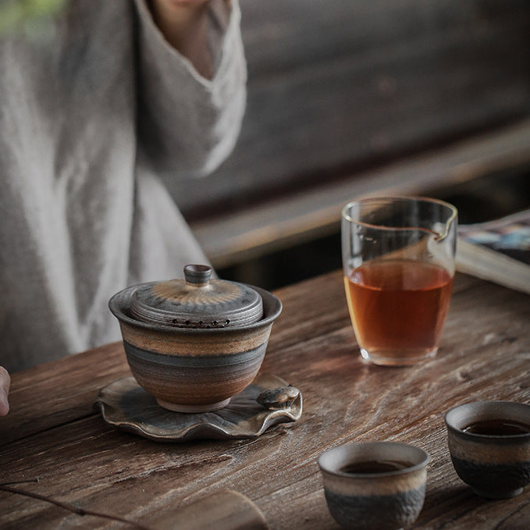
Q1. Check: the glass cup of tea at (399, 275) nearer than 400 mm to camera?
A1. No.

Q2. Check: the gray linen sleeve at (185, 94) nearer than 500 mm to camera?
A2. No.

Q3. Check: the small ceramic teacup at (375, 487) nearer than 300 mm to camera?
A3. No.

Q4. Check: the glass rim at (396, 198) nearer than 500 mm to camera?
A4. No.

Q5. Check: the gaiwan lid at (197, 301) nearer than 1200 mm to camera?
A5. Yes.

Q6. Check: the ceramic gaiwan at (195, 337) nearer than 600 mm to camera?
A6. No.

